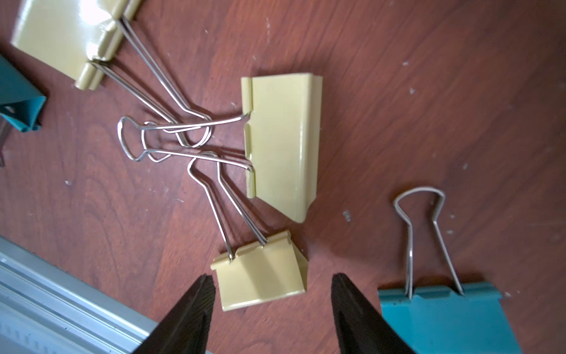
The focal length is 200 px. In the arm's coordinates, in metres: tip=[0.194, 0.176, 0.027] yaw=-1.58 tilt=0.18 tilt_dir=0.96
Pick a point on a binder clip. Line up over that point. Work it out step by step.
Binder clip: pixel (443, 321)
Where the gripper would land: (276, 281)
Error right in the picture ≈ 0.080 m
Error up in the picture ≈ -0.014 m
Picture right, in the arm's axes = (cos(yaw), sin(yaw)) = (cos(-1.58), sin(-1.58)) = (-0.009, -1.000)
Picture up, in the arm's axes = (-sin(yaw), cos(yaw)) = (1.000, -0.009)
Move = error right × picture right + error up × picture up = 0.080 × (-0.009, -1.000) + (-0.014) × (1.000, -0.009) = (-0.015, -0.080) m
Goal = tip + move = (0.194, 0.176) + (-0.015, -0.080) = (0.179, 0.096) m
Length of the move = √((-0.015)² + (-0.080)²) = 0.081 m
Lined up already (within 0.02 m)? 0.081 ≥ 0.02, so no
